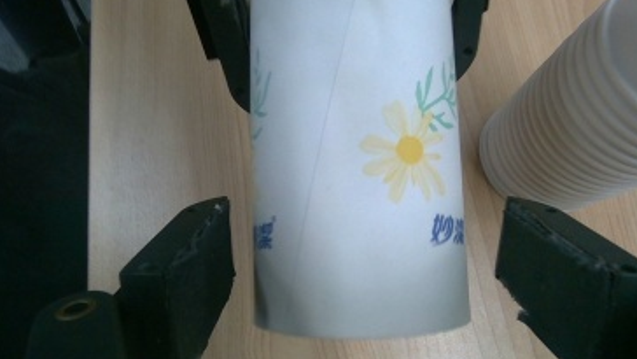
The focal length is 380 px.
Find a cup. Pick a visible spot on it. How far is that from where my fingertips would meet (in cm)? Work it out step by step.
Where the fingertips would meet: pixel (361, 226), depth ≈ 11.2 cm
Cup: pixel (359, 163), depth ≈ 7.5 cm
Forward = object depth - fingertip depth = 7.5 - 11.2 = -3.7 cm
Right of the fingertips ≈ -0.3 cm
Down from the fingertips ≈ -1.5 cm
Total distance = sqrt(forward^2 + right^2 + down^2) = sqrt((-3.7)^2 + (-0.3)^2 + (-1.5)^2) = 4.0 cm
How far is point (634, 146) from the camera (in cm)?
13.5
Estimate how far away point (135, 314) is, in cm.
6.6
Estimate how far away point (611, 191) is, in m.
0.170
